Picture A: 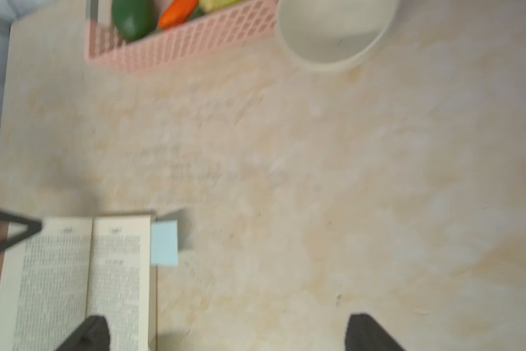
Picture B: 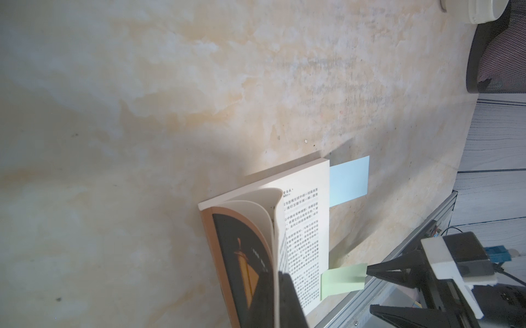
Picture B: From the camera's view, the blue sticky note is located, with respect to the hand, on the right.
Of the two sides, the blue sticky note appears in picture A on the left.
